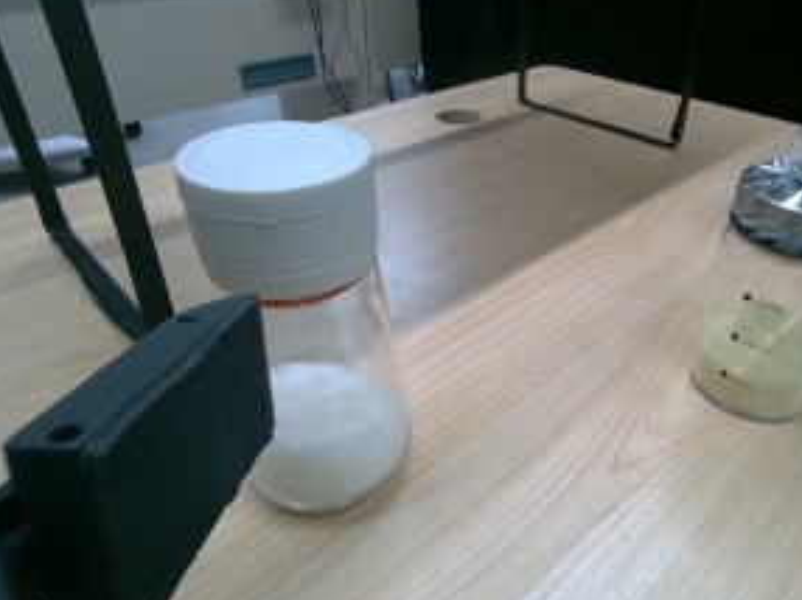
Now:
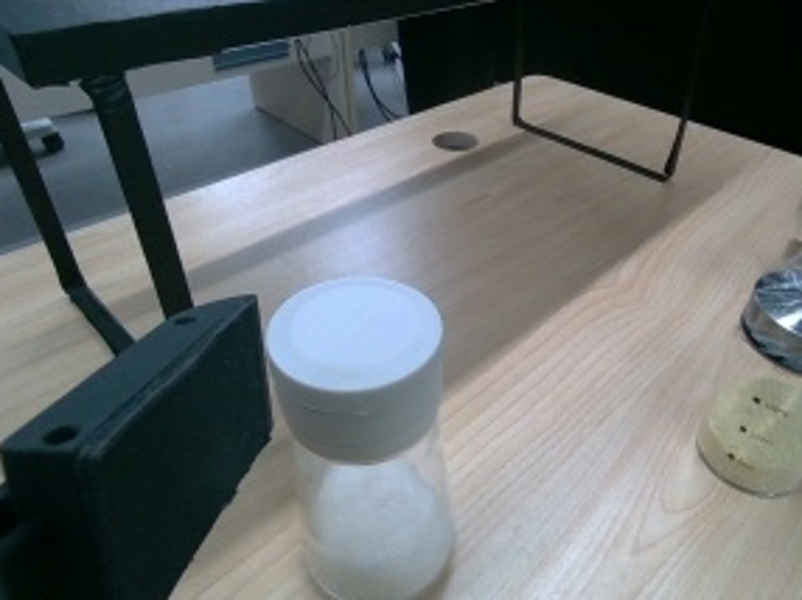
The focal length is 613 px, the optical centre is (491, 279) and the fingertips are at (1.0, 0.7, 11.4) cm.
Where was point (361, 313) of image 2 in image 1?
[281, 137]
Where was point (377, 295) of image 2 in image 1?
[303, 126]
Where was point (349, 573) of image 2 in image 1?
[281, 459]
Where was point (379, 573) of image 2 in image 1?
[316, 462]
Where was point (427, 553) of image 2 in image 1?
[375, 453]
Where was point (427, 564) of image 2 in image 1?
[374, 465]
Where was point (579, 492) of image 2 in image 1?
[555, 412]
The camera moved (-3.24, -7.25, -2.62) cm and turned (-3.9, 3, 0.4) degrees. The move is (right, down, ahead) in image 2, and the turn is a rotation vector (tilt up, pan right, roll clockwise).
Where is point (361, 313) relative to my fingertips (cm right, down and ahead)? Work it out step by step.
Same point in image 1: (281, 137)
Lens distortion: small
Without the rotation = (281, 137) rotated by (3.9, -3, -0.4) degrees = (239, 91)
Shift in y = 91 - 313 = -222 px
Pixels from centre = 91 - 279 = -188 px
Depth = (focal length × move down - pixels from centre × move ahead) / shift = (613 × (-7.25) - (-188) × (-2.62)) / (-222) = (-4444.25 - 492.56) / (-222) = -4936.81 / (-222) = 22.2 cm
Right of the camera = (x - centre x) × depth / focal length = (361 - 491) × 22.2 / 613 = -4.7 cm
Down from the camera = (y - centre y) × depth / focal length = (313 - 279) × 22.2 / 613 = 1.2 cm
Offset = (right, down, depth) - fingertips = (-4.7, 1.2, 22.2) - (1.0, 0.7, 11.4) = (-5.7, 0.5, 10.8) cm
Between the fingers? no
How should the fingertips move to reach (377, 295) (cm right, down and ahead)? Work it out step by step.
Same point in image 1: (303, 126)
Lens distortion: small
Without the rotation = (303, 126) rotated by (3.9, -3, -0.4) degrees = (262, 79)
Shift in y = 79 - 295 = -216 px
Pixels from centre = 79 - 279 = -200 px
Depth = (focal length × move down - pixels from centre × move ahead) / shift = (613 × (-7.25) - (-200) × (-2.62)) / (-216) = (-4444.25 - 524) / (-216) = -4968.25 / (-216) = 23.0 cm
Right of the camera = (x - centre x) × depth / focal length = (377 - 491) × 23.0 / 613 = -4.3 cm
Down from the camera = (y - centre y) × depth / focal length = (295 - 279) × 23.0 / 613 = 0.6 cm
Offset = (right, down, depth) - fingertips = (-4.3, 0.6, 23.0) - (1.0, 0.7, 11.4) = (-5.3, -0.1, 11.6) cm
Between the fingers? no
